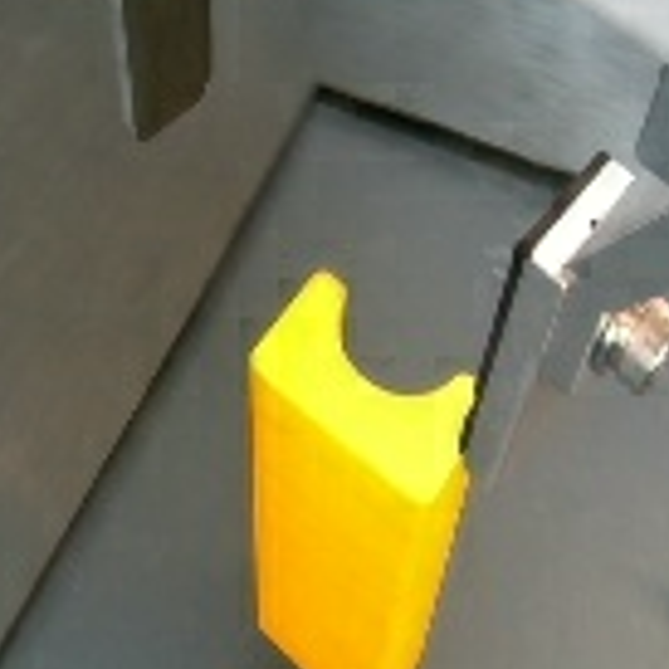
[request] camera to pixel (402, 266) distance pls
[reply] around 13.2 inches
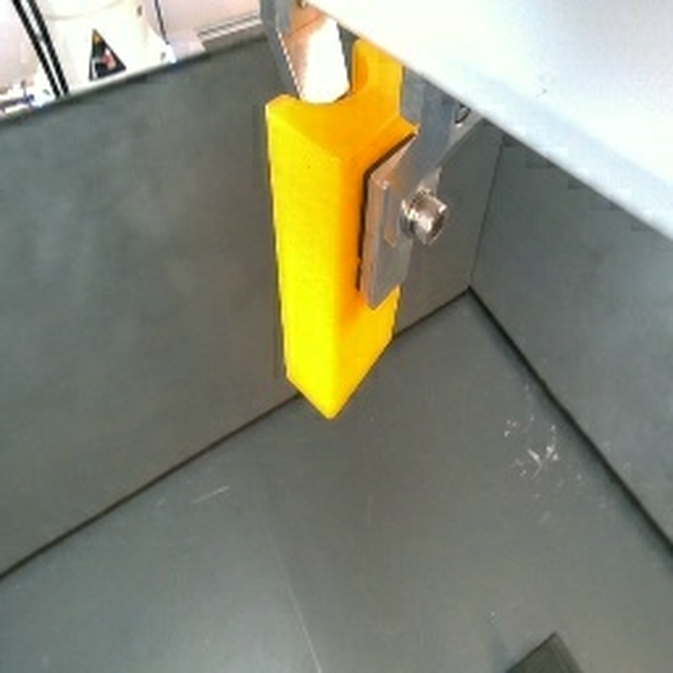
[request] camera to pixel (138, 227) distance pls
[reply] around 11.7 inches
